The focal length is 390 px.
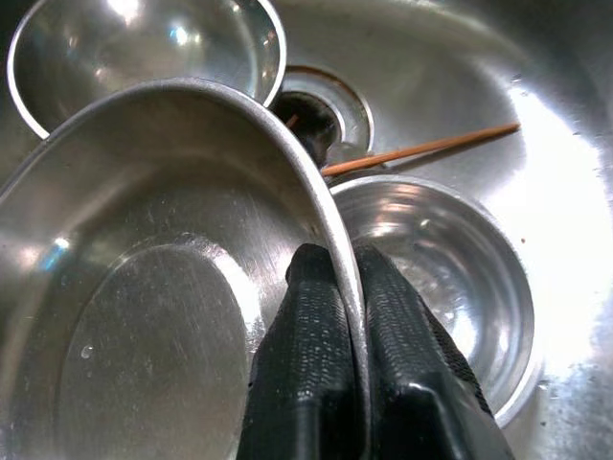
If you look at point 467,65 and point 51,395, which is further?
point 467,65

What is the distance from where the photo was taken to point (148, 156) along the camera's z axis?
0.157m

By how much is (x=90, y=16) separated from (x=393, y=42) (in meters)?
0.207

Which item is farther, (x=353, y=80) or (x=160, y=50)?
(x=353, y=80)

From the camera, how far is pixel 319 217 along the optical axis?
79 millimetres

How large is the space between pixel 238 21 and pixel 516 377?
25.7 cm

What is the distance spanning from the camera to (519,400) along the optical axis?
0.693ft

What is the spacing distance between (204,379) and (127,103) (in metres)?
0.100

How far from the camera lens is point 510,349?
225 millimetres

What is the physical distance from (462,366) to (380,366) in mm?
13

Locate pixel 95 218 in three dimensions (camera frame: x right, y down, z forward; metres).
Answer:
(-0.095, -0.003, 0.173)

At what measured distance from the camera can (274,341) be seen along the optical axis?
0.206 feet

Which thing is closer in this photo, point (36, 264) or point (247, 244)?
point (247, 244)

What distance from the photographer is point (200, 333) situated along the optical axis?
0.135 meters

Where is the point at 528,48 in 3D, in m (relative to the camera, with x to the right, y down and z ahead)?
(0.151, -0.121, 0.266)

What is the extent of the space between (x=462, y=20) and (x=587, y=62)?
0.088 metres

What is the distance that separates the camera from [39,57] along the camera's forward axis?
0.223 m

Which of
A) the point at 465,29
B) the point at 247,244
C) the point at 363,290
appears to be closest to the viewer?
the point at 363,290

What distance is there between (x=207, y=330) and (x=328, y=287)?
0.255 feet

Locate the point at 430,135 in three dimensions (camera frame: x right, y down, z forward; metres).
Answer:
(0.091, -0.067, 0.289)

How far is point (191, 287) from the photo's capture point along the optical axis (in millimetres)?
143

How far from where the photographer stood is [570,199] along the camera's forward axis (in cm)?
24.5

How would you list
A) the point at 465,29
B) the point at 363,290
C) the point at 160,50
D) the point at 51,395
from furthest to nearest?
1. the point at 465,29
2. the point at 160,50
3. the point at 51,395
4. the point at 363,290
